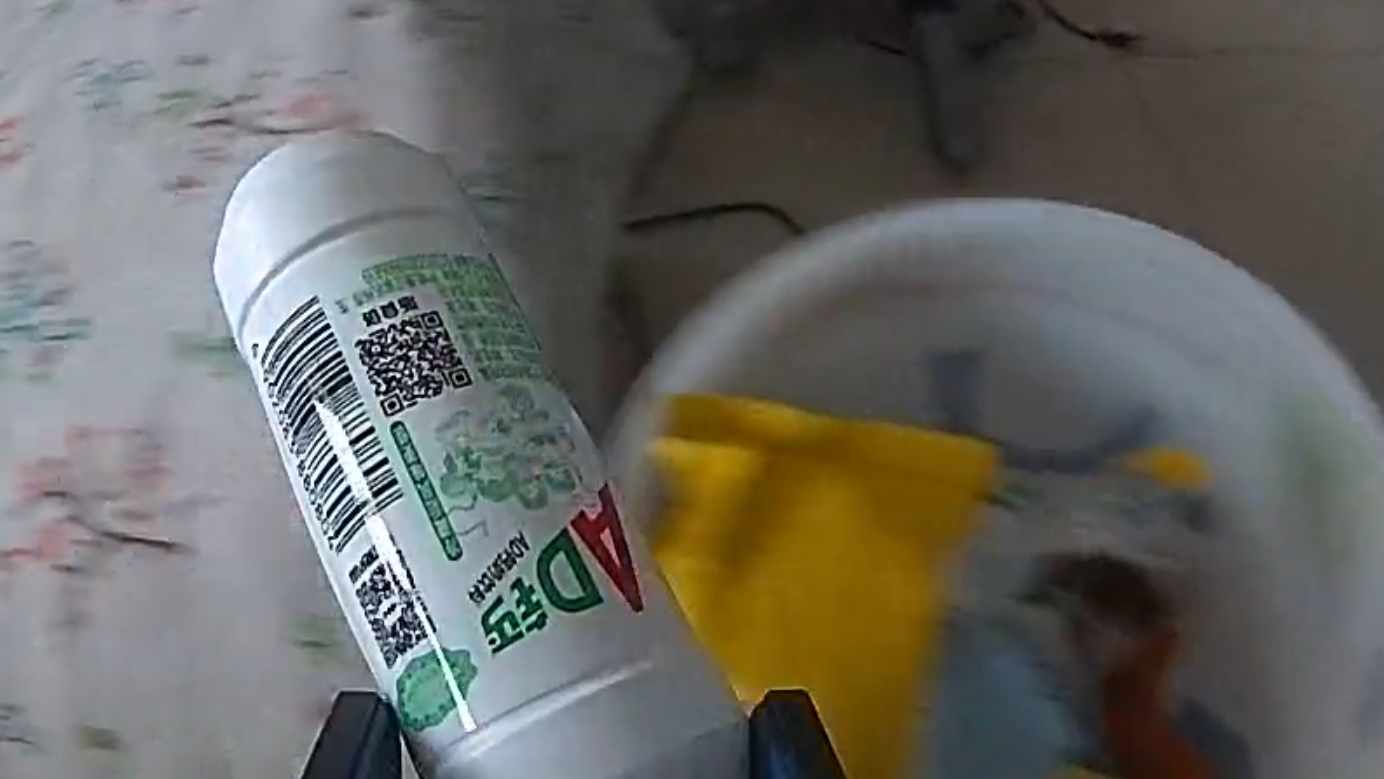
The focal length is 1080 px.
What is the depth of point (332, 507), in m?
0.120
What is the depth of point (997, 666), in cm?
19.5
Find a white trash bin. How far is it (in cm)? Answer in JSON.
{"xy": [1339, 444], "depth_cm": 20.1}
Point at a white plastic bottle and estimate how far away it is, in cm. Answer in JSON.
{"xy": [449, 514], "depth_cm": 11.3}
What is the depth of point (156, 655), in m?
0.206
